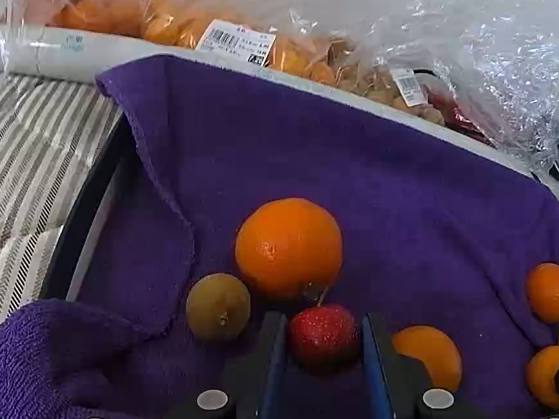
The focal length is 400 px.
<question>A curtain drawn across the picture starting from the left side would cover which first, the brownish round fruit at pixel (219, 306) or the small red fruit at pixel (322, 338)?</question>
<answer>the brownish round fruit</answer>
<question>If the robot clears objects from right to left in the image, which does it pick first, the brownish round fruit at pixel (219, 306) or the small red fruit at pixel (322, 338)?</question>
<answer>the small red fruit</answer>
